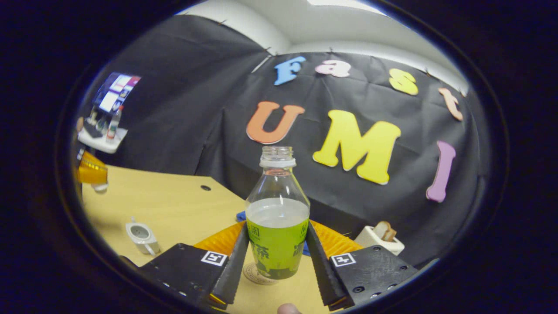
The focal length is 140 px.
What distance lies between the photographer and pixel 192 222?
0.317 m

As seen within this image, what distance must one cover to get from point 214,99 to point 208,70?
0.325 m

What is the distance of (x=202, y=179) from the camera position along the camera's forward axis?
2.335 feet

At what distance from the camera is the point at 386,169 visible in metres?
0.408

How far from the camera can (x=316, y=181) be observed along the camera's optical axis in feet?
1.714

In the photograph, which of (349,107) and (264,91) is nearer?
(349,107)

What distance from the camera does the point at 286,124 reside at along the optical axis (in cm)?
65.9

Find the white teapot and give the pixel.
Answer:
(141, 235)

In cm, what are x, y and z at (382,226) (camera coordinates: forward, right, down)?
(30.0, 32.0, 23.4)

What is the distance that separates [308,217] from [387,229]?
14.82 inches

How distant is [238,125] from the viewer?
2.626 ft

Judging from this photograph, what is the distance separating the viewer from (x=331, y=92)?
60.1 cm

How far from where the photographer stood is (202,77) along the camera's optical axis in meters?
0.762

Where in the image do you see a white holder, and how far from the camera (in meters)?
[376,240], 0.256 meters

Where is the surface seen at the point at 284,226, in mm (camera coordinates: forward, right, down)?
(94, 3, 56)

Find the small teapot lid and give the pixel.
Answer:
(100, 187)

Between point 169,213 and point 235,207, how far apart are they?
0.951ft

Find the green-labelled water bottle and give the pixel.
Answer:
(277, 230)

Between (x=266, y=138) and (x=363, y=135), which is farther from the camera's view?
(x=266, y=138)

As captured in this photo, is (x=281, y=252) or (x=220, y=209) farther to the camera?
(x=220, y=209)

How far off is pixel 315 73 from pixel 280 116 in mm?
423

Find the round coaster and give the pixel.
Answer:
(256, 275)
